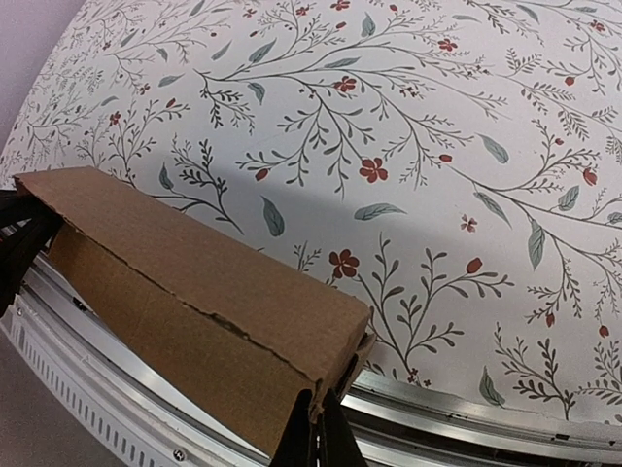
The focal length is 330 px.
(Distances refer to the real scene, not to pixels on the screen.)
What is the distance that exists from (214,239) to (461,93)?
18.9cm

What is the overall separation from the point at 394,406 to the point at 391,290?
0.240 ft

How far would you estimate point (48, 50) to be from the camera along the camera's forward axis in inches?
17.26

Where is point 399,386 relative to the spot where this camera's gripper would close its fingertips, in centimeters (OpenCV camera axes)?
(5.1, 4.0, 8.6)

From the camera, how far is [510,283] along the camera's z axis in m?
0.172

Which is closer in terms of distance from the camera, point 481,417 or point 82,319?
point 481,417

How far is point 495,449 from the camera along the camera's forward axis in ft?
0.512

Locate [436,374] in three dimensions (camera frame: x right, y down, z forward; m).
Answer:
(0.073, 0.083, 0.172)

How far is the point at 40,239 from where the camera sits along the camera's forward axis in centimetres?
14.6

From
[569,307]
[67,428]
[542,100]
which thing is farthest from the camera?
[67,428]

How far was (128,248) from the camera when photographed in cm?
11.9

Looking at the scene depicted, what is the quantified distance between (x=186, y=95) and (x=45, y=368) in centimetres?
32.3

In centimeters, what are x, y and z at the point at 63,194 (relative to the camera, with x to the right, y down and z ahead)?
(-12.7, -1.9, 13.5)

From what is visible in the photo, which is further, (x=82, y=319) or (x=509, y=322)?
(x=82, y=319)

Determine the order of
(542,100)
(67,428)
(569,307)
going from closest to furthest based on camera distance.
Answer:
(569,307), (542,100), (67,428)

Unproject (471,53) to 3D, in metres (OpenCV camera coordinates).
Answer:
(0.121, -0.135, 0.208)

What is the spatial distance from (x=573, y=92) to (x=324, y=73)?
19.6cm

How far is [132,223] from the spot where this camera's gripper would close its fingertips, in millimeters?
110

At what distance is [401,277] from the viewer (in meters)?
0.191

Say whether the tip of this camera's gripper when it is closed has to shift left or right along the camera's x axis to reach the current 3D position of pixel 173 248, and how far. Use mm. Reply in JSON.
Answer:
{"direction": "left", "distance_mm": 60}

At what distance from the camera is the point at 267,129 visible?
238mm

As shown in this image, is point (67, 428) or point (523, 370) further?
point (67, 428)

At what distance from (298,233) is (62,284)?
0.260 m

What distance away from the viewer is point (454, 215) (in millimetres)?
190

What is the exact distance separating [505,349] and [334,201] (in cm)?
14.2

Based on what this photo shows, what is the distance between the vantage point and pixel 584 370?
145 millimetres

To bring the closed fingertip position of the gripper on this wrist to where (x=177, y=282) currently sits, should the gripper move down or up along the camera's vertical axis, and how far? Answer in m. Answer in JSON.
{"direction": "up", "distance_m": 0.034}
